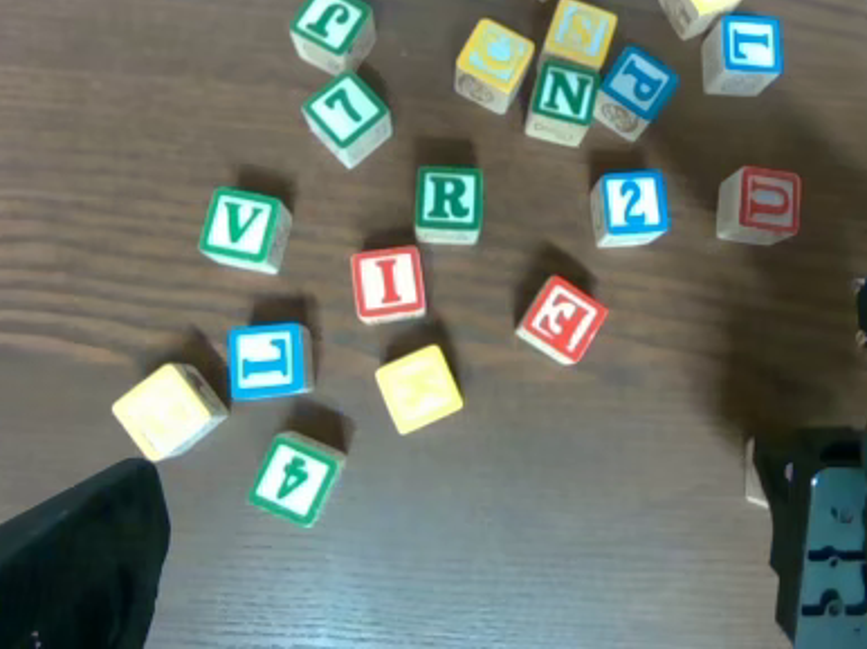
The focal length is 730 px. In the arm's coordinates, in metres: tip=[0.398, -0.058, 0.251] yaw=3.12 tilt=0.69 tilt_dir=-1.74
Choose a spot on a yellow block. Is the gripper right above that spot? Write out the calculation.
Yellow block: pixel (418, 382)
Where the gripper would land: (443, 437)
Offset right in the picture ≈ -0.013 m
Offset up in the picture ≈ 0.024 m
Picture right, in the arm's axes = (cos(yaw), sin(yaw)) = (cos(3.12), sin(3.12)) = (-1.000, 0.022)
Picture up, in the arm's axes = (-sin(yaw), cos(yaw)) = (-0.022, -1.000)
Move = offset right × picture right + offset up × picture up = -0.013 × (-1.000, 0.022) + 0.024 × (-0.022, -1.000) = (0.012, -0.024) m
New position = tip + move = (0.398, -0.058) + (0.012, -0.024) = (0.410, -0.082) m
Length of the move = √(0.012² + (-0.024)²) = 0.027 m
Lined up (within 0.02 m)? 0.027 ≥ 0.02, so no
